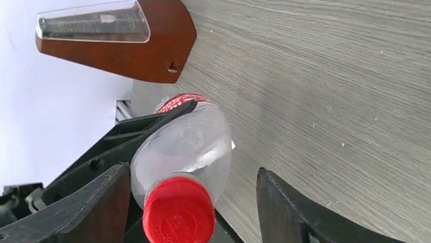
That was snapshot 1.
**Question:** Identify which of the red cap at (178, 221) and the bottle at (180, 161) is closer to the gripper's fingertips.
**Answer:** The red cap.

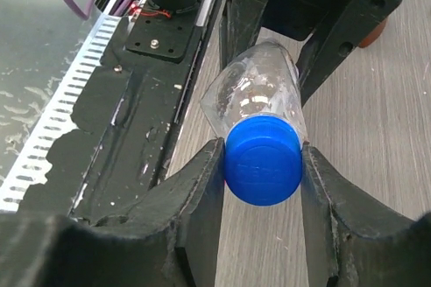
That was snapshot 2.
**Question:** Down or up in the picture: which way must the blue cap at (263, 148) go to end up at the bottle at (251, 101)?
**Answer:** Up.

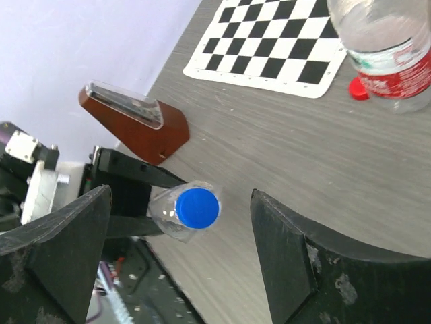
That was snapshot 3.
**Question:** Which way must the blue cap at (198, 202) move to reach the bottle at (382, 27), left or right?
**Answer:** Right.

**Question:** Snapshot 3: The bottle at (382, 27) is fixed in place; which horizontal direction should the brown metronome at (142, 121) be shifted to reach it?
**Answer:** Right.

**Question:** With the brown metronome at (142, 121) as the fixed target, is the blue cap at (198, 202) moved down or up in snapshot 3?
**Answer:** Up.

